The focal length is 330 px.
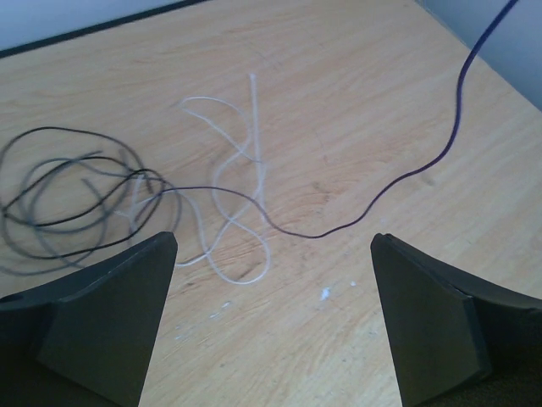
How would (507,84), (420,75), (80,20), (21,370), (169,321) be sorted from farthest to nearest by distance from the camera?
(507,84)
(420,75)
(80,20)
(169,321)
(21,370)

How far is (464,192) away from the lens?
0.46 m

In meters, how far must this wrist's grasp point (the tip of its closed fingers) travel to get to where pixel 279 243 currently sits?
0.22

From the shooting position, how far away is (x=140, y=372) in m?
0.11

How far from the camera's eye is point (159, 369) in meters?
0.30

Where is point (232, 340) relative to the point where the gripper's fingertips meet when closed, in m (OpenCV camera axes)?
(-0.031, 0.113, 0.169)

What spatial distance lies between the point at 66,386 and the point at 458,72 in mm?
675

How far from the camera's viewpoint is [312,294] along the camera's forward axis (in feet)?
1.16

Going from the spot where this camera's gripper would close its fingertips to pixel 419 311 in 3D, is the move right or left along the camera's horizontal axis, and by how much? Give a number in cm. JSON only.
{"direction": "right", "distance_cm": 5.1}

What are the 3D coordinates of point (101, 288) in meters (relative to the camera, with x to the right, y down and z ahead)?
(-0.045, 0.022, 0.087)

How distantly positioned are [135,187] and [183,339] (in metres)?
0.17

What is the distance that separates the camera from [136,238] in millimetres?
342

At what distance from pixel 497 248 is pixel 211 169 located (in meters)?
0.38

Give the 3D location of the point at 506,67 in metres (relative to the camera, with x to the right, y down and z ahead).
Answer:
(0.458, -0.266, 0.637)

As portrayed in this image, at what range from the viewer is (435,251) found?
405 millimetres

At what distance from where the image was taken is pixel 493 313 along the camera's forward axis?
0.07 metres

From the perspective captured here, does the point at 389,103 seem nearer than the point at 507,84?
Yes

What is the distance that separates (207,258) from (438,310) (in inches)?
11.22

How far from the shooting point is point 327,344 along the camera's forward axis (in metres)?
0.33

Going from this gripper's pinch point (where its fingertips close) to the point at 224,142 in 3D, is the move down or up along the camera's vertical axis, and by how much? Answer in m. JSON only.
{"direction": "up", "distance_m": 0.096}

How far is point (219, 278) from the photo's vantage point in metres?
0.34

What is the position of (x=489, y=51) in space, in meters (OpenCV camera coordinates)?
(0.431, -0.301, 0.647)

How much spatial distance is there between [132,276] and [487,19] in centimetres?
78.5

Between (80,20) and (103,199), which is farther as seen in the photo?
(80,20)

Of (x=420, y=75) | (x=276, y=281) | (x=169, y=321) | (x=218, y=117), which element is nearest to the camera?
(x=169, y=321)

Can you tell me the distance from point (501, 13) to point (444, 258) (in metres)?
0.51

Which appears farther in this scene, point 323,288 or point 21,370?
point 323,288
